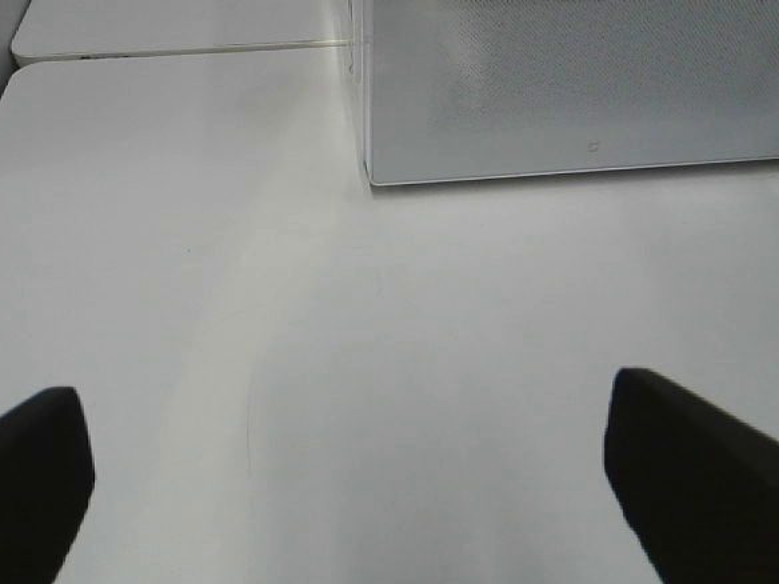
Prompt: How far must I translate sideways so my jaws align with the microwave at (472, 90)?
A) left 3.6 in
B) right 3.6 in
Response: B

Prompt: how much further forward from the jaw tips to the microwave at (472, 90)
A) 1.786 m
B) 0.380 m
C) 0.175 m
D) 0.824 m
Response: B

